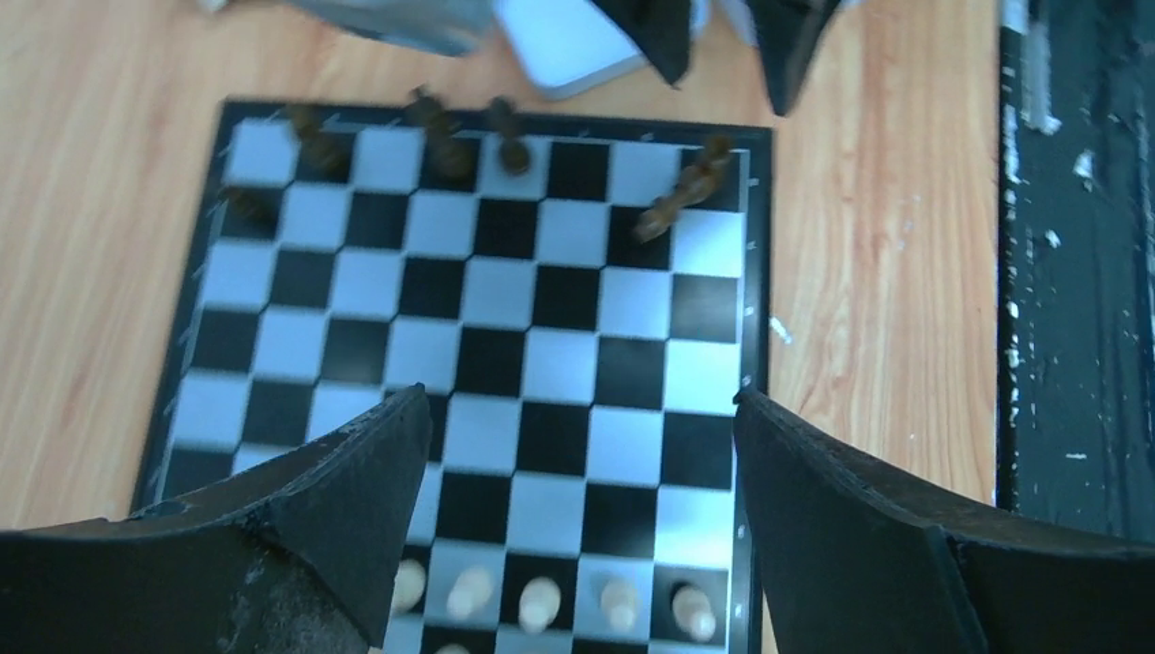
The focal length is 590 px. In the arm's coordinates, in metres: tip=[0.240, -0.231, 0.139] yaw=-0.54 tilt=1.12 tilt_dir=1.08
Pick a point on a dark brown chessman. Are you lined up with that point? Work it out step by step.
Dark brown chessman: at (503, 112)
Spot straight below the gripper: (606, 429)
Error right in the picture ≈ -0.047 m
Error up in the picture ≈ 0.145 m
Picture right, in the arm's axes = (cos(yaw), sin(yaw)) = (cos(-0.54), sin(-0.54)) = (0.858, -0.514)
Picture up, in the arm's axes = (-sin(yaw), cos(yaw)) = (0.514, 0.858)
Move = error right × picture right + error up × picture up = -0.047 × (0.858, -0.514) + 0.145 × (0.514, 0.858) = (0.034, 0.149) m
Target = tip + move = (0.240, -0.231) + (0.034, 0.149) = (0.274, -0.082) m
Length of the move = √(0.034² + 0.149²) = 0.153 m
Lined up (within 0.02 m)? 0.153 ≥ 0.02, so no
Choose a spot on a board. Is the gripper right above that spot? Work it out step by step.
Board: at (478, 286)
Spot straight below the gripper: (606, 429)
Error right in the picture ≈ -0.059 m
Error up in the picture ≈ 0.065 m
Picture right, in the arm's axes = (cos(yaw), sin(yaw)) = (cos(-0.54), sin(-0.54)) = (0.858, -0.514)
Picture up, in the arm's axes = (-sin(yaw), cos(yaw)) = (0.514, 0.858)
Move = error right × picture right + error up × picture up = -0.059 × (0.858, -0.514) + 0.065 × (0.514, 0.858) = (-0.017, 0.086) m
Target = tip + move = (0.240, -0.231) + (-0.017, 0.086) = (0.223, -0.145) m
Length of the move = √((-0.017)² + 0.086²) = 0.088 m
Lined up (within 0.02 m)? 0.088 ≥ 0.02, so no
